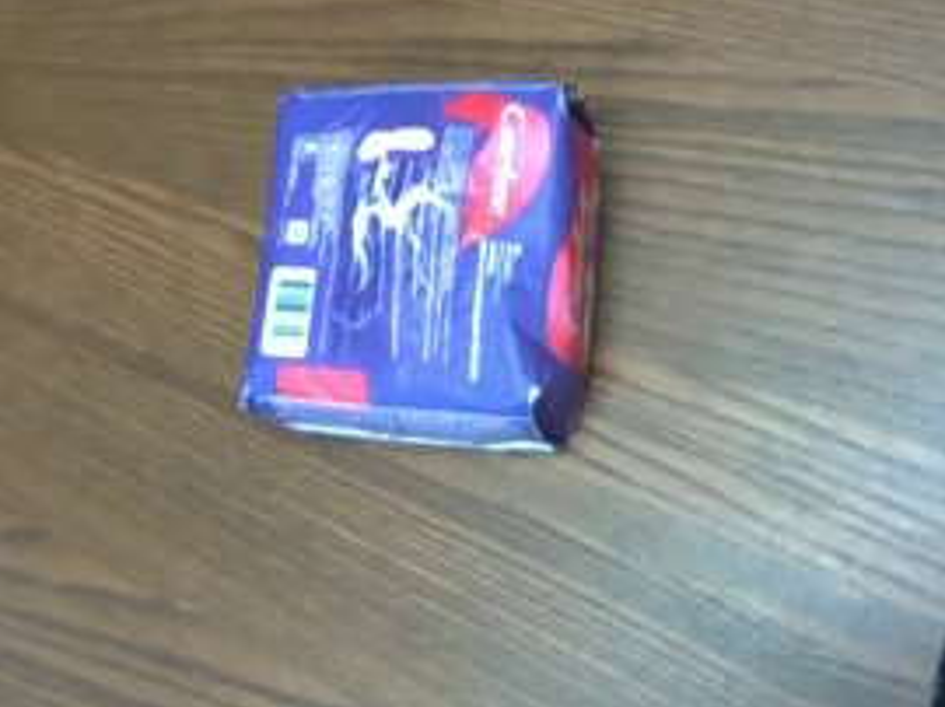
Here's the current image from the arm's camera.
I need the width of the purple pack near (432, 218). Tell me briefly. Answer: The purple pack near (432, 218) is approximately 0.122 metres in width.
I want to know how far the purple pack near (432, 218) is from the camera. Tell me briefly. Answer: The z-distance from the camera to the purple pack near (432, 218) is 0.404 metres.
